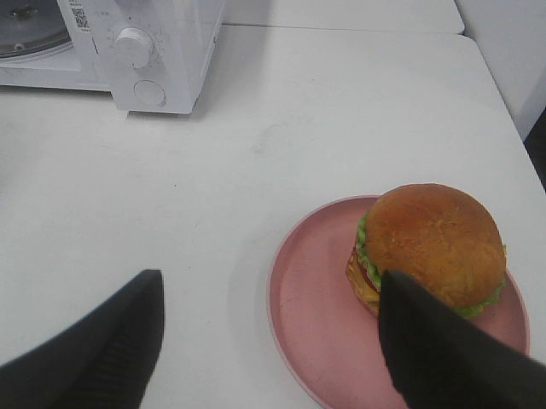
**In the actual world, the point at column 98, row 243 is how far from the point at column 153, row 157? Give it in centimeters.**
About 12.2 cm

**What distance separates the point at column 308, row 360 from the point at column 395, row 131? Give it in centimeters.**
About 30.4 cm

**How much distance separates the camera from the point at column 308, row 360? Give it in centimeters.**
About 32.9 cm

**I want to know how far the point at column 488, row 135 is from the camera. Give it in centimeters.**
About 51.7 cm

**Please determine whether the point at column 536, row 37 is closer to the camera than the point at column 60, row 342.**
No

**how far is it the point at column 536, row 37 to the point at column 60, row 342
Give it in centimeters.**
About 61.3 cm

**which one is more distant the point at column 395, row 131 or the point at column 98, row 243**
The point at column 395, row 131

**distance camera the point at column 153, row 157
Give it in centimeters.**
About 48.7 cm

